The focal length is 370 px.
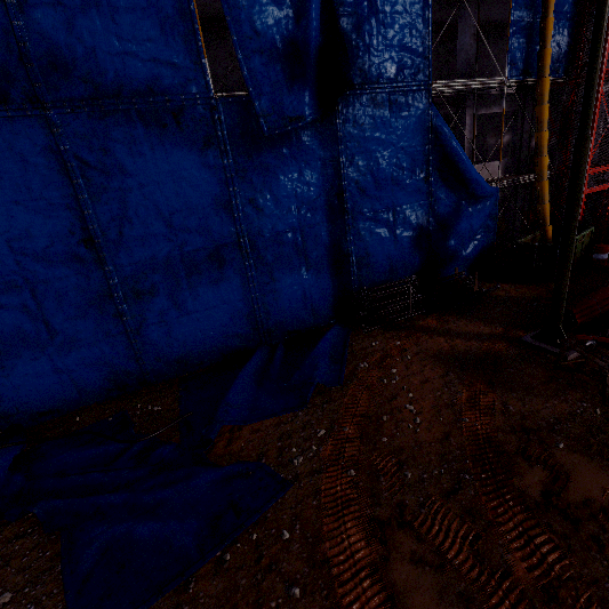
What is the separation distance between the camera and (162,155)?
34.6 feet

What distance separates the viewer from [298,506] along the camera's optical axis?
6985mm

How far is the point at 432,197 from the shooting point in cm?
1483

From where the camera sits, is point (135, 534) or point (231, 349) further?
point (231, 349)

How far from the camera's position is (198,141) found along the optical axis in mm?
10817

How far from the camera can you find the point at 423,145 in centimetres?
1405

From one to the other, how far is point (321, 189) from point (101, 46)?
22.6ft

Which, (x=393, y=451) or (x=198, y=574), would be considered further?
(x=393, y=451)

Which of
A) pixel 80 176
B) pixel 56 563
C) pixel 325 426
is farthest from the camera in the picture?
pixel 80 176

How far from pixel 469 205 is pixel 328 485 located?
13372 mm

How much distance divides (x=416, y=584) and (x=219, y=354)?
914 cm

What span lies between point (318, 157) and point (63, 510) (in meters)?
11.7

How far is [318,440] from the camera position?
860 cm

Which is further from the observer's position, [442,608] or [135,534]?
[135,534]

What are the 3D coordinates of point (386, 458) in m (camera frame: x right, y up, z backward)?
(1.80, -3.37, -7.73)

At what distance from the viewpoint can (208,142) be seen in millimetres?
10940

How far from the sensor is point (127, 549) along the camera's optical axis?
670 centimetres

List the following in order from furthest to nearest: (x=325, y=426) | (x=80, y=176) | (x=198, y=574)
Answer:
(x=80, y=176) > (x=325, y=426) > (x=198, y=574)

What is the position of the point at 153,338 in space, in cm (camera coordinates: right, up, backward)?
(-474, -112, -1176)

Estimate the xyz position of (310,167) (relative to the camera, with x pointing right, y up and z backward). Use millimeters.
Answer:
(227, 4533, -12405)

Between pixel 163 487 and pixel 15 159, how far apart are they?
852 centimetres

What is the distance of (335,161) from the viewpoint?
12726 millimetres

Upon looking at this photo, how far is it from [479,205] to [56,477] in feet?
57.4
